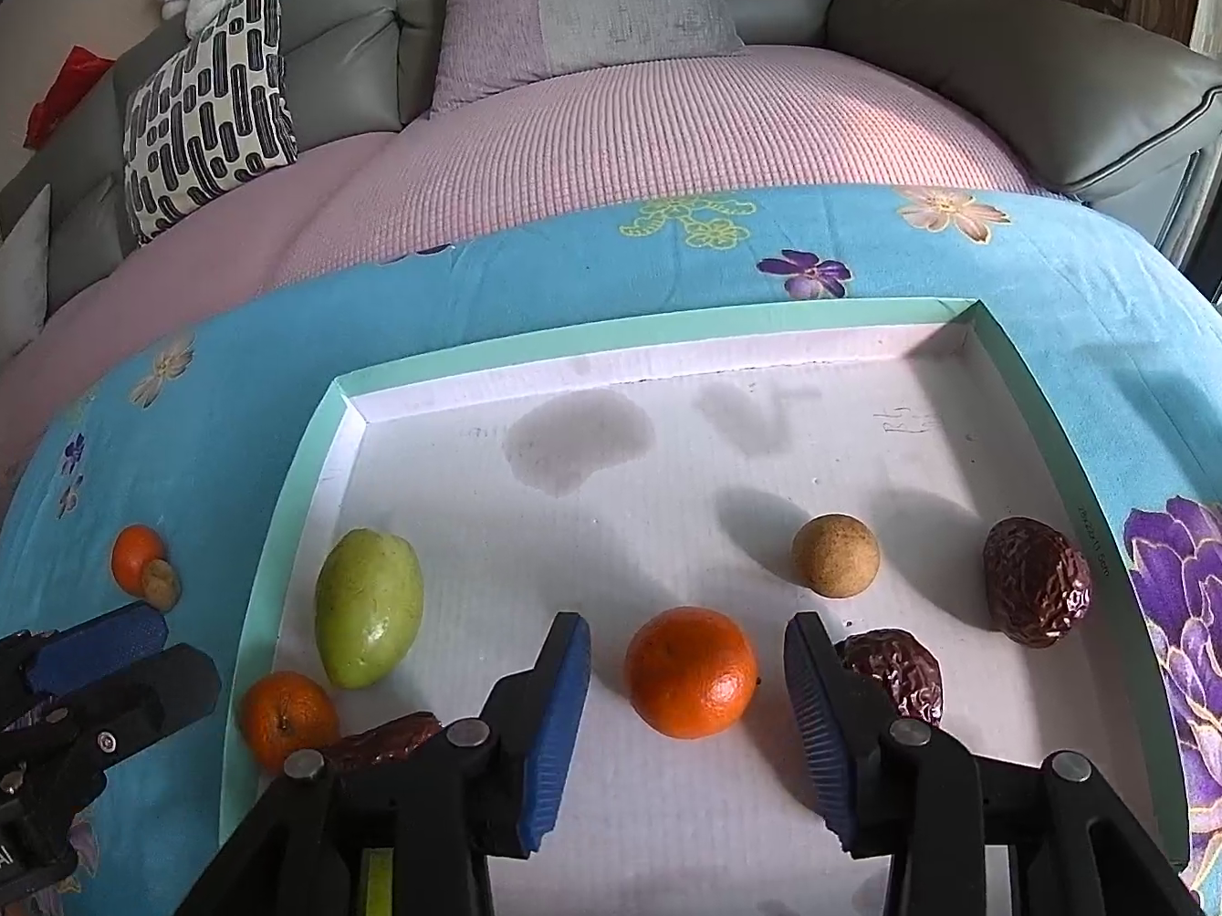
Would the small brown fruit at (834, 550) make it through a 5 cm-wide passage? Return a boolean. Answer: true
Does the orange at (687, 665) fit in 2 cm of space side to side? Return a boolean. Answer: false
